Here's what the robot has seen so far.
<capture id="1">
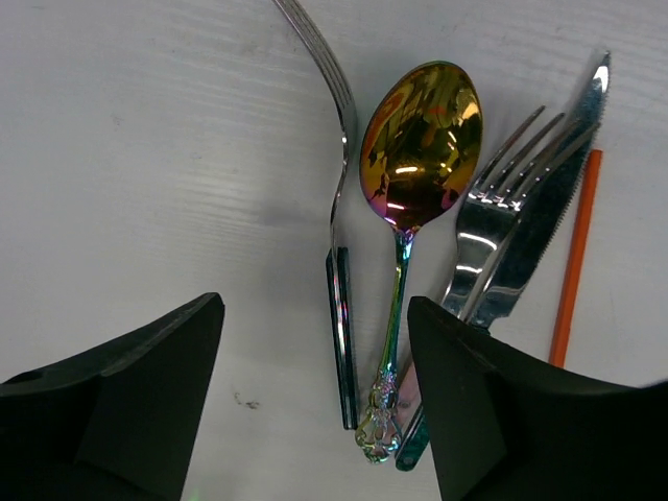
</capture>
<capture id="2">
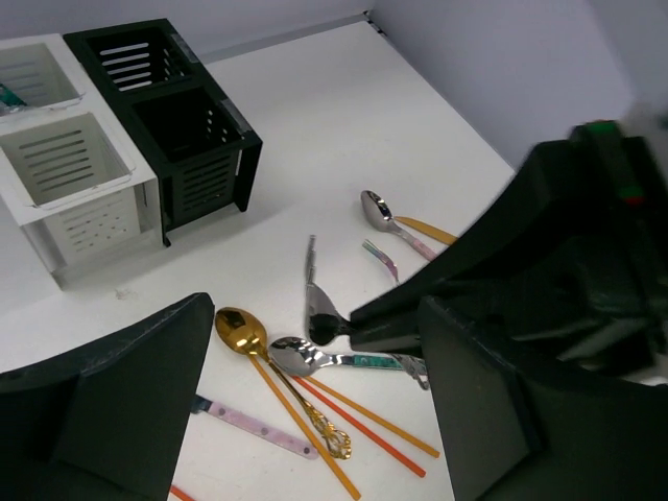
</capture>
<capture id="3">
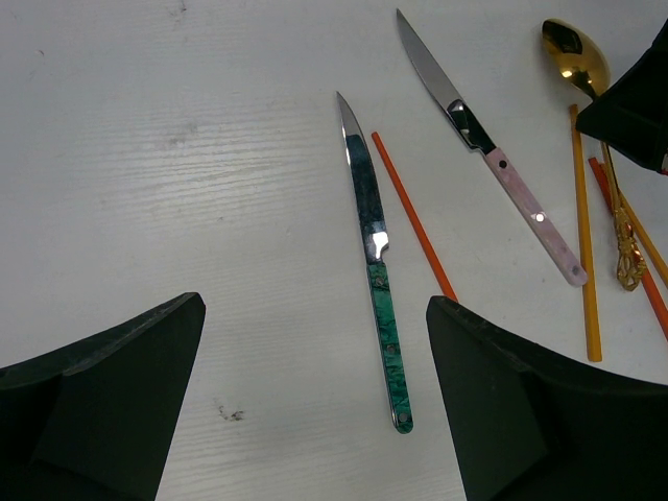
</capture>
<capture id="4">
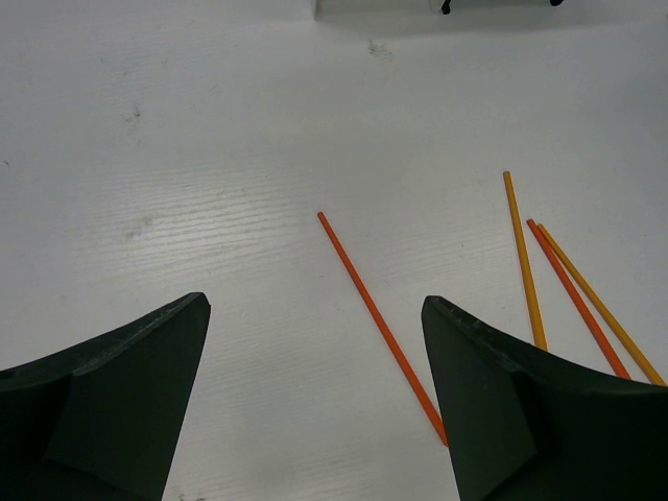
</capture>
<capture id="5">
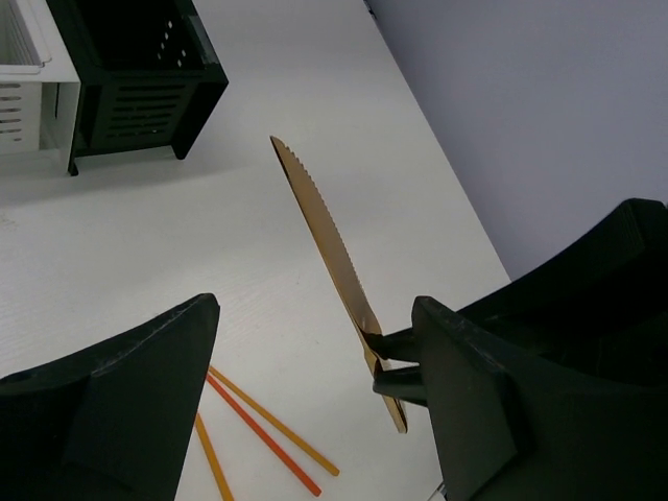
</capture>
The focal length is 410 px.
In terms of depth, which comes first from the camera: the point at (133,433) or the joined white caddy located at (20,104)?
The point at (133,433)
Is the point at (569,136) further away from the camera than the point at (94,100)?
Yes
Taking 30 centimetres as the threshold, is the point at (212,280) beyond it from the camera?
Yes
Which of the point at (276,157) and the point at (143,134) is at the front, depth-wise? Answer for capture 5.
The point at (143,134)
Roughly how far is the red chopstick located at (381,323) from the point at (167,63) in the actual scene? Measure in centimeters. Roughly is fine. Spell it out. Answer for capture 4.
Twenty-five centimetres
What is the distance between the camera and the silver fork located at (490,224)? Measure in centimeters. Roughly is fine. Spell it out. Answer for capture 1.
Seventeen centimetres
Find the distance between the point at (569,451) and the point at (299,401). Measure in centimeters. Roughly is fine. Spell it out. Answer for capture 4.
Twenty-four centimetres
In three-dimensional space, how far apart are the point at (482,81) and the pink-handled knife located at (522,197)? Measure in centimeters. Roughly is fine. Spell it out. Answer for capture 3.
Nine centimetres
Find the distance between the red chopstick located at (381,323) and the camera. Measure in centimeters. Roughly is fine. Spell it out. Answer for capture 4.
Twenty-nine centimetres
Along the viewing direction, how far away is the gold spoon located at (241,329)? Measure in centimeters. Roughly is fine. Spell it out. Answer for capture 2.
Forty-three centimetres
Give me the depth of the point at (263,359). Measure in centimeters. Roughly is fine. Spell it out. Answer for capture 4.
Twenty-eight centimetres
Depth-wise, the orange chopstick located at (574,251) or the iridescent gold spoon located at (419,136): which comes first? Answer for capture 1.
The iridescent gold spoon
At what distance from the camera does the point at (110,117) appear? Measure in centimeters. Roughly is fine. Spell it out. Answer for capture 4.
Thirty centimetres
